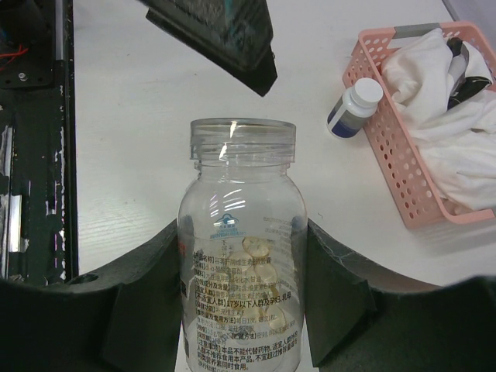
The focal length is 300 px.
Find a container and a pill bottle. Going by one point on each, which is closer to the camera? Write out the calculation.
Container: at (242, 225), depth ≈ 10.0 cm
Pill bottle: at (355, 108), depth ≈ 39.6 cm
Compare the depths: 10.0 < 39.6
Closer: container
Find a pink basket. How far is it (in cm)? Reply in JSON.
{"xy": [421, 205], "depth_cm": 37.7}
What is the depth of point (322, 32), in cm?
53.2
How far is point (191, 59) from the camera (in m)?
0.474
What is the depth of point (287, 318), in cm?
10.6
